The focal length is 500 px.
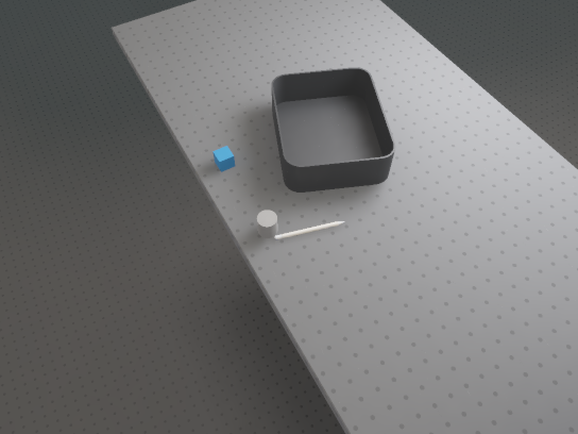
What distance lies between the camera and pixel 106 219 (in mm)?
2079

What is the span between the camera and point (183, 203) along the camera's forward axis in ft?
6.976

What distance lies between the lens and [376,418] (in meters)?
0.835

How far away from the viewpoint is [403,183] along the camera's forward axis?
1.111 meters

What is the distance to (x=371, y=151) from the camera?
1159 millimetres

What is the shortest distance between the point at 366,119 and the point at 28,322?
1432mm

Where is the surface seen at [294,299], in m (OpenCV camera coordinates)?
(0.011, 0.155, 0.954)

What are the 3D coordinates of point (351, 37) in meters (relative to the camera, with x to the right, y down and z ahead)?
(0.172, -0.497, 1.401)

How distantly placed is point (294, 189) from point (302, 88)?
0.940ft

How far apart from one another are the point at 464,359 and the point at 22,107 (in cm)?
238.8

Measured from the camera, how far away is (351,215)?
41.84 inches

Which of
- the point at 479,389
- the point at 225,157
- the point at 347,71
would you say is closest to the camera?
the point at 479,389

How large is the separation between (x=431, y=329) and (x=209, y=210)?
1.345 metres

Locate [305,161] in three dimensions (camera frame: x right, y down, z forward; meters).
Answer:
(0.037, -0.126, 1.143)

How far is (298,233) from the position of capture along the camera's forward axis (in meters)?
1.029

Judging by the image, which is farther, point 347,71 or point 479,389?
point 347,71

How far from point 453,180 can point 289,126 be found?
0.394 metres

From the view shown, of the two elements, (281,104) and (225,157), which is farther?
(281,104)

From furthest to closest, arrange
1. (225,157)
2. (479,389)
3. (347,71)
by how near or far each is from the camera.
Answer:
(347,71), (225,157), (479,389)

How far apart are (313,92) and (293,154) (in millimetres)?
192

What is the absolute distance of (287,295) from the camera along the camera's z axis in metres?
0.959

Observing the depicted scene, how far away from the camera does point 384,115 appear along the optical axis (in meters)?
1.108
